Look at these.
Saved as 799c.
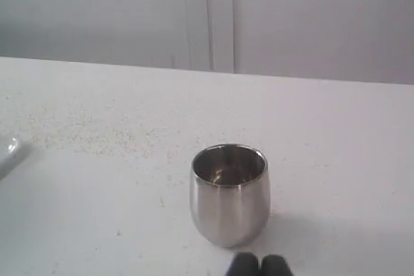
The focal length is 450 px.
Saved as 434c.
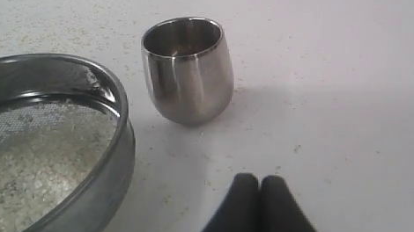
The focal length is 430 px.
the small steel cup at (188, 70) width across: 0.07 m
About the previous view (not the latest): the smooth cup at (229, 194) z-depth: 0.39 m
